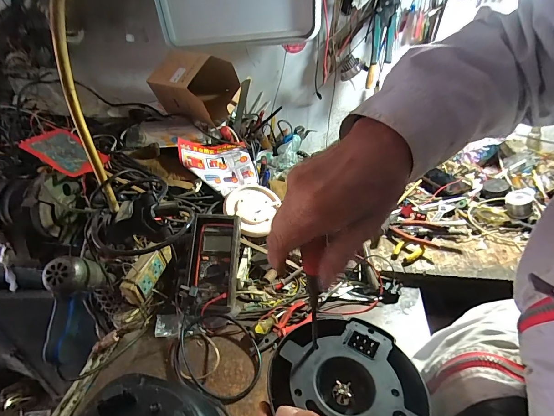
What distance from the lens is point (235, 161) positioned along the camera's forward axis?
906mm

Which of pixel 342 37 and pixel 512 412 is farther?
pixel 342 37

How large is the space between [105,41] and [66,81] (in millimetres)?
728

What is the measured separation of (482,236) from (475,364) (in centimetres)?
56.9

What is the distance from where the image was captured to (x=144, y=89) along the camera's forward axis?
1.126 m

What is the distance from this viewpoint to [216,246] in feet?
2.221

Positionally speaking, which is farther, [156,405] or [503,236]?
[503,236]

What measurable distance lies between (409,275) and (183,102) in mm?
746

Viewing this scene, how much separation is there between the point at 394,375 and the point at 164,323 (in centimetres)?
45.4

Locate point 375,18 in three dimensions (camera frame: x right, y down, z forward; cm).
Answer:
(25.8, -50.5, 86.6)

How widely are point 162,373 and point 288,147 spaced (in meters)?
0.686

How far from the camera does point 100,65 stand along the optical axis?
3.391ft

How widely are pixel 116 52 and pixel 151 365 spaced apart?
100.2 cm

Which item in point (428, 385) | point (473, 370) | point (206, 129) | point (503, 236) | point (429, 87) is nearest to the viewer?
point (429, 87)

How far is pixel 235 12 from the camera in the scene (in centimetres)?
100.2

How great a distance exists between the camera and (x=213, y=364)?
1.859 ft

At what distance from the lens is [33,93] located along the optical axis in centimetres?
88.8

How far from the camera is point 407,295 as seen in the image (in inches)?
27.91

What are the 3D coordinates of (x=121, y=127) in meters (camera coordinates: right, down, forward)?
(-0.504, -0.261, 0.985)

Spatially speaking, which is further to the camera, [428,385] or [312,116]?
[312,116]

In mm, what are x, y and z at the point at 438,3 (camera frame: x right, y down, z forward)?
(427, -547, 884)

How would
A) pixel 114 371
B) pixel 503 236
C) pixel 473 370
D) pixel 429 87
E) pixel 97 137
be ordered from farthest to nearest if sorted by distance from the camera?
pixel 97 137
pixel 503 236
pixel 114 371
pixel 473 370
pixel 429 87

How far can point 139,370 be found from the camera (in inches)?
21.55
